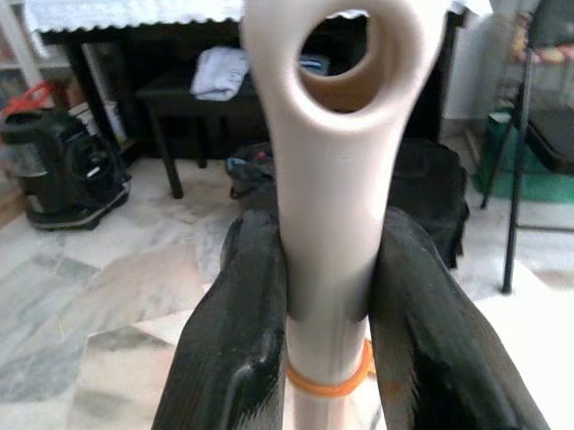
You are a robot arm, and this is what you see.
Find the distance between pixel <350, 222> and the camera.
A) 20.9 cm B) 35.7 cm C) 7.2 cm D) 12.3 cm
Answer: C) 7.2 cm
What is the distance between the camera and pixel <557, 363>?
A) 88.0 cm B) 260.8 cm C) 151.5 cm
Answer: A) 88.0 cm
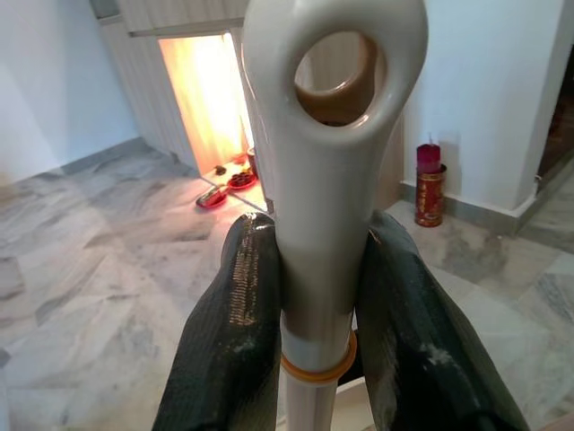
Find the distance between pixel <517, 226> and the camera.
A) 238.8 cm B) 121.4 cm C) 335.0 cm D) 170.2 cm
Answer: B) 121.4 cm
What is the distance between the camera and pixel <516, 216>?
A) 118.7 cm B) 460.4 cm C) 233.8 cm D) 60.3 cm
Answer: A) 118.7 cm
